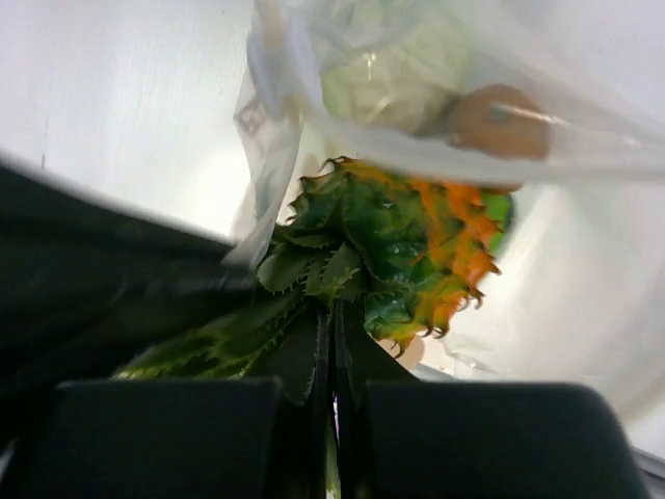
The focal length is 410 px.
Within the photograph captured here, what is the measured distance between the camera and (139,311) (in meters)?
0.075

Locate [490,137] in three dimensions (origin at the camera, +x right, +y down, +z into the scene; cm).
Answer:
(12.0, -9.1, 31.6)

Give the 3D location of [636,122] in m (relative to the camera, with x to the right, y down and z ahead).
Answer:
(0.212, -0.093, 0.285)

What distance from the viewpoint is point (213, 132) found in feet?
1.095

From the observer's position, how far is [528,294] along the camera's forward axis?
1.154 feet

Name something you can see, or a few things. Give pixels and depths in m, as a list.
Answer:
- spiky fruit [404,250]: 0.160 m

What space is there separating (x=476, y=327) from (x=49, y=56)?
43.2 cm

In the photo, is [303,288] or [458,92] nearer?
[303,288]

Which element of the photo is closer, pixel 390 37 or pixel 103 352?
pixel 103 352

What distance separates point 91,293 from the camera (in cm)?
6.1

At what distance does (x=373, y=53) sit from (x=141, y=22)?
0.178 m

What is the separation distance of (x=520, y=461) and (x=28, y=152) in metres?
0.462

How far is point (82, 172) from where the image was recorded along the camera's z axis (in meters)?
0.367

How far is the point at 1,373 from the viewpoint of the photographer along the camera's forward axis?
0.198 ft

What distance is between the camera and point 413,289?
16.7 cm

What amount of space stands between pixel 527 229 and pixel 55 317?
0.334 m

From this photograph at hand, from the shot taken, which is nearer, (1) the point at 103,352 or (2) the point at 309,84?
(1) the point at 103,352

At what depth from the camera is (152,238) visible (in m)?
0.078
